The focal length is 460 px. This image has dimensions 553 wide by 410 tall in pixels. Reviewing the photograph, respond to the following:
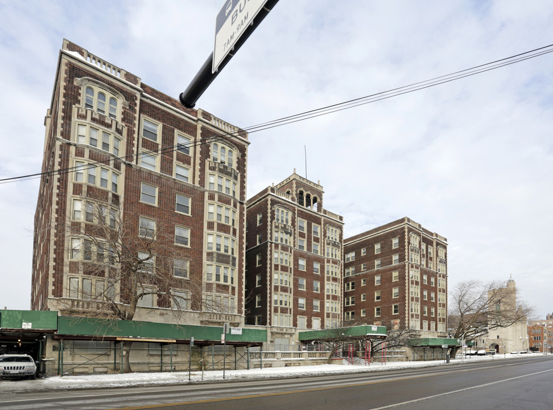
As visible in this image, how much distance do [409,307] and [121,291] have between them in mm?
49025

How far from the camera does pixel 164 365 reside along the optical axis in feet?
115

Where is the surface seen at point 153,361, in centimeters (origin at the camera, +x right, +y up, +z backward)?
(-935, -1186, -3472)

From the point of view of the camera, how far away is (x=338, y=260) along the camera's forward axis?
68250 mm

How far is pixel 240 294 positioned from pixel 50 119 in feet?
91.8

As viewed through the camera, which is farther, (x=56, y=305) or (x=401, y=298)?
(x=401, y=298)

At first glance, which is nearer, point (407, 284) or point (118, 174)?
point (118, 174)

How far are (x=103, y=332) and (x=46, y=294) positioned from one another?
5910 mm

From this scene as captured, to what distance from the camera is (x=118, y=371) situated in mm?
31312

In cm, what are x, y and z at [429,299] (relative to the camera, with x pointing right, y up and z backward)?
(2589, -1590, -7719)

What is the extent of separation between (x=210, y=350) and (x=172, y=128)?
20.4m

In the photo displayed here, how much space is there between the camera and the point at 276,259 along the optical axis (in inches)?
2301

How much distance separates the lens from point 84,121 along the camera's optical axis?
115ft

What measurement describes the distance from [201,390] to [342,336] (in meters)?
31.9

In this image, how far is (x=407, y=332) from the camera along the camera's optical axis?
6556cm

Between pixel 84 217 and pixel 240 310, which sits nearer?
pixel 84 217

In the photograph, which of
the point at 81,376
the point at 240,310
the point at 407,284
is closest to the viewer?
the point at 81,376

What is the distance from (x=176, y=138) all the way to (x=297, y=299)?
28168mm

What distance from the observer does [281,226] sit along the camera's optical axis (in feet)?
196

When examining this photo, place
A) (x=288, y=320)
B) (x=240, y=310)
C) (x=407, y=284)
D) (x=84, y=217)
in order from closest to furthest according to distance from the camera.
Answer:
(x=84, y=217) < (x=240, y=310) < (x=288, y=320) < (x=407, y=284)

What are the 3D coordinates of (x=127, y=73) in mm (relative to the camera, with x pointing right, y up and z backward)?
(-12927, 11444, -39719)

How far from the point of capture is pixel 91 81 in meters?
36.4

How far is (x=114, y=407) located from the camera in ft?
42.0
